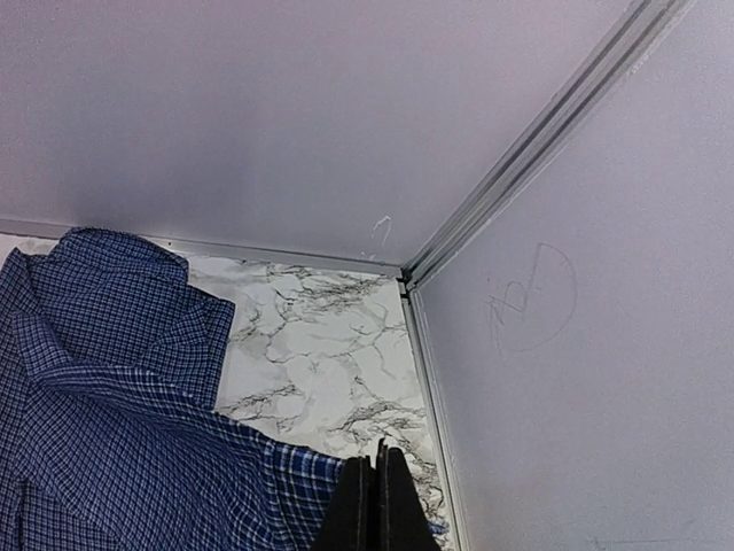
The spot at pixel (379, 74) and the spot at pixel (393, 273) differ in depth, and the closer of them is the spot at pixel (379, 74).
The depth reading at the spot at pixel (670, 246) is 11.2 inches.
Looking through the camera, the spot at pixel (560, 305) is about 15.8 inches away.
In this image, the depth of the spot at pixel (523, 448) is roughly 16.3 inches.
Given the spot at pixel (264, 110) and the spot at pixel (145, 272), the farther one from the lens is the spot at pixel (145, 272).
